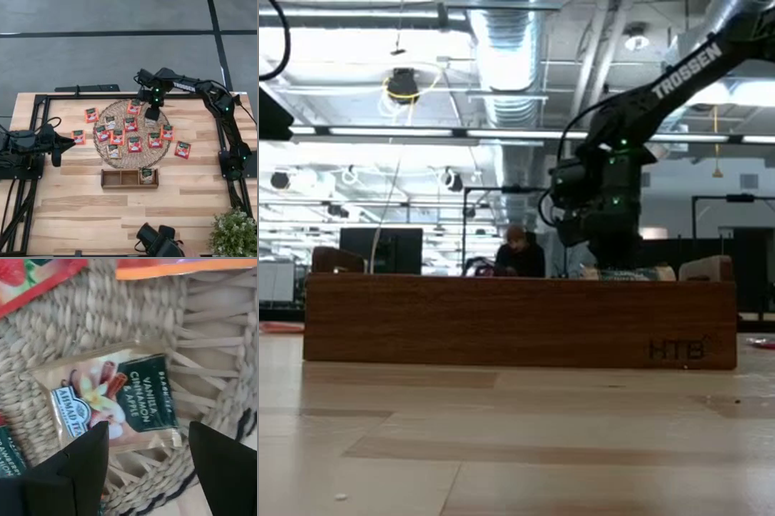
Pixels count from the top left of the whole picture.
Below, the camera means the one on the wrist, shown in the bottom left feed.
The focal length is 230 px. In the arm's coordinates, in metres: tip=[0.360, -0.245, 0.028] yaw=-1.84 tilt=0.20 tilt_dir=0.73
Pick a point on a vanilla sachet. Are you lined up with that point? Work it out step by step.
Vanilla sachet: pixel (112, 402)
Spot straight below the gripper: (152, 410)
Offset right in the image ≈ -0.023 m
Offset up in the image ≈ 0.004 m
Image right, in the arm's axes = (cos(yaw), sin(yaw)) = (cos(-1.84), sin(-1.84)) = (-0.266, -0.964)
Image up, in the arm's axes = (-sin(yaw), cos(yaw)) = (0.964, -0.266)
Move = offset right · image right + offset up · image up = -0.023 · (-0.266, -0.964) + 0.004 · (0.964, -0.266) = (0.010, 0.021) m
Target = tip + move = (0.360, -0.245) + (0.010, 0.021) = (0.370, -0.224) m
Distance to move = √(0.010² + 0.021²) = 0.023 m
Lined up (within 0.02 m)? 0.023 ≥ 0.02, so no
